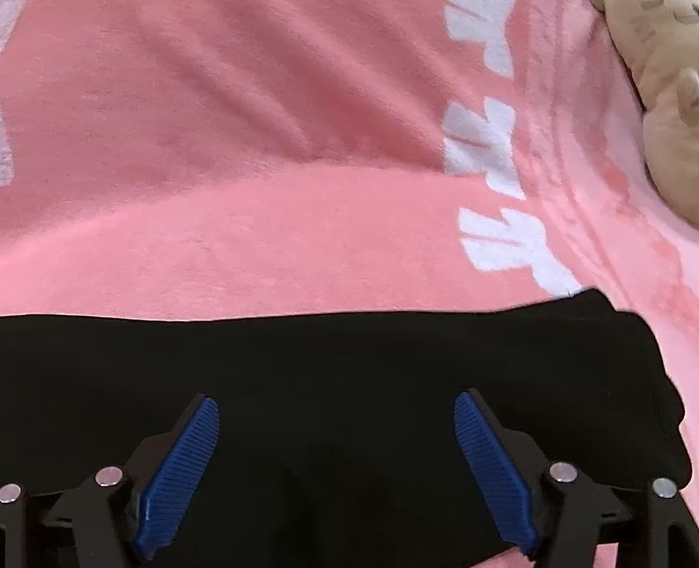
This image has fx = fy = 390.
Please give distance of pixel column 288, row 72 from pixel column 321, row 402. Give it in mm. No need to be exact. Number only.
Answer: 288
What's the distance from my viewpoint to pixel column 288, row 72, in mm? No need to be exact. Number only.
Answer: 318
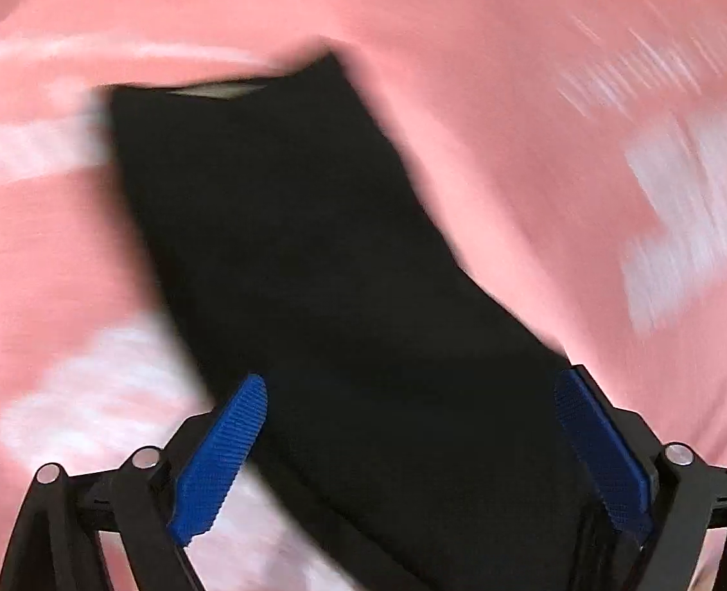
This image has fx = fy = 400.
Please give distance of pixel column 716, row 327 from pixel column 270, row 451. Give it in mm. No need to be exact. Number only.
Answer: 541
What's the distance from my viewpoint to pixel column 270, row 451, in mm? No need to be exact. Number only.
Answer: 148
